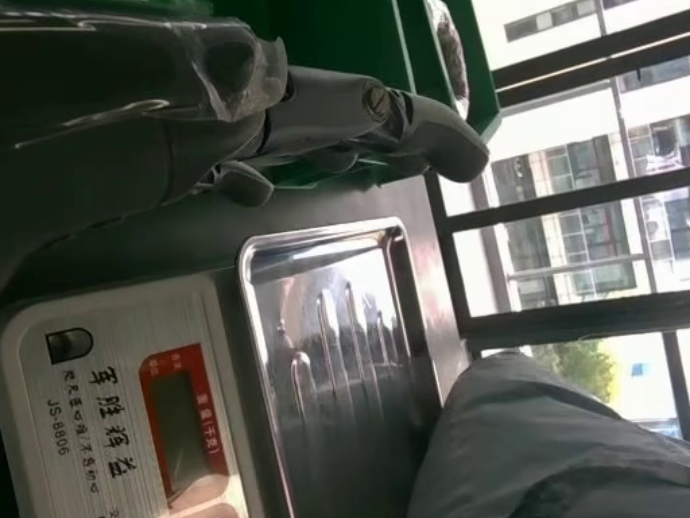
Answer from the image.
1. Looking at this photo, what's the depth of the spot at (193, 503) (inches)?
about 9.4 inches
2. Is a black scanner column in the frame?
no
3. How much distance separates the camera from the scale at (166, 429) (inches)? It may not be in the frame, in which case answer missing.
about 9.2 inches
